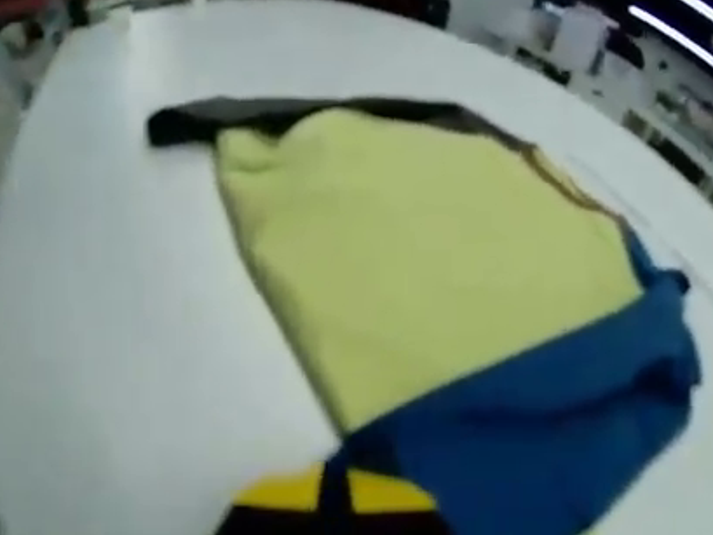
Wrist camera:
Input: Tell me how far it is between the spot at [185, 204] and the spot at [454, 507]. (in centimetres)
Output: 20.8 cm
Input: Can you tell if the spot at [454, 507] is more than 20 cm away from the camera? Answer yes or no.
Output: No
Input: what depth is the spot at [145, 509] at
(in centimetres)
Output: 8.9 cm
Input: What distance is the spot at [243, 44] from the camera at? (in centimetres)
Output: 52.0 cm
Input: Would you say the spot at [222, 142] sits under 10 cm away from the camera? Answer yes or no.
Output: No
